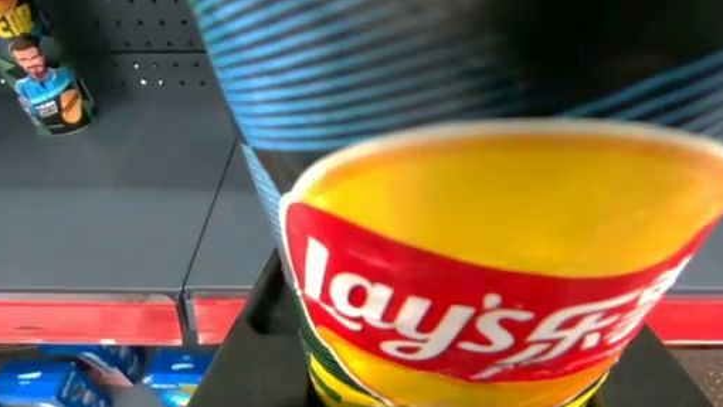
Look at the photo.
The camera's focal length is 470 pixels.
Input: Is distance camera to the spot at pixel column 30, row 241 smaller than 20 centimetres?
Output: no
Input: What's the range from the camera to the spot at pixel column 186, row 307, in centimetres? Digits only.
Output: 40.4
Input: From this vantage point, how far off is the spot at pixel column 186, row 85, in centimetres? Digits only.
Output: 60.4
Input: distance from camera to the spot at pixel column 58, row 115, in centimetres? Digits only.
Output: 54.3
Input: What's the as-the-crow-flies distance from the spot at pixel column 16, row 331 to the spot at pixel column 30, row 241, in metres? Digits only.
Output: 0.081
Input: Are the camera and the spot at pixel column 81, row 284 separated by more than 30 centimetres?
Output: yes
